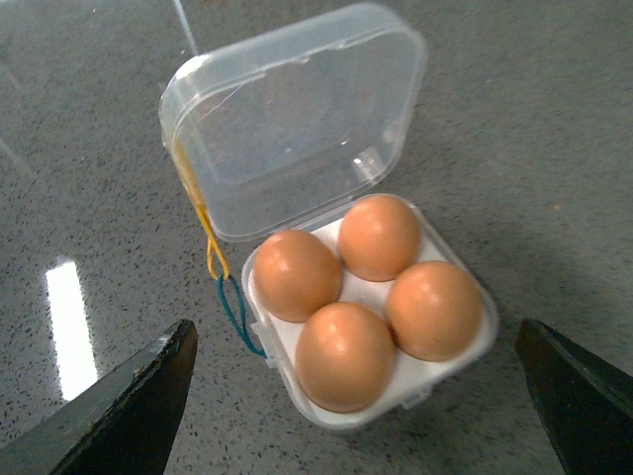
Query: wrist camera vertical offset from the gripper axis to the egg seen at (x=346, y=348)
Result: down: 40 mm
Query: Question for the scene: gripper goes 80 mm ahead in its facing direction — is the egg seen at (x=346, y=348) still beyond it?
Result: no
